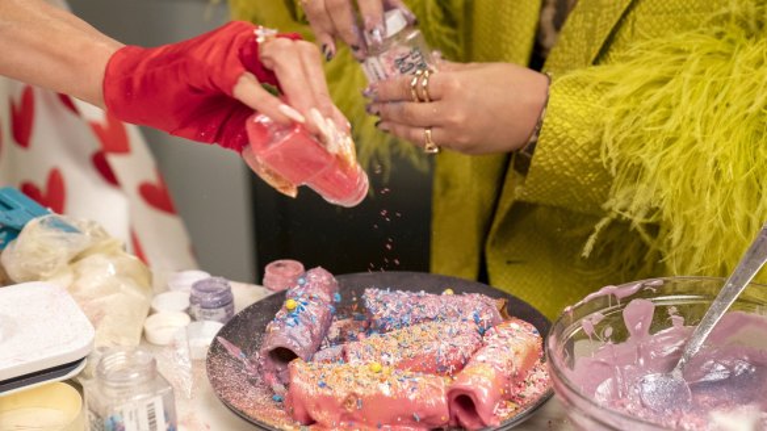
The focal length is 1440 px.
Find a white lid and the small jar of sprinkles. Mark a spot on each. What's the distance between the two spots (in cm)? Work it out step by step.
White lid: pixel (164, 326), depth: about 131.5 cm
Small jar of sprinkles: pixel (212, 300), depth: about 133.0 cm
Gap in the image plane: about 4.7 cm
Depth gap = 133.0 - 131.5 = 1.5 cm
Total distance = sqrt(gap in the image plane^2 + depth gap^2) = sqrt(4.7^2 + 1.5^2) = 4.9 cm
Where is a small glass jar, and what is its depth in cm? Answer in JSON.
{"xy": [397, 50], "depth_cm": 138.2}
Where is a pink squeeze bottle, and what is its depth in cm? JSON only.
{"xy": [305, 160], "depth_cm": 114.7}
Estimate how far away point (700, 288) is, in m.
1.178
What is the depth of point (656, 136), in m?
1.276
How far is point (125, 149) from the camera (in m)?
1.781
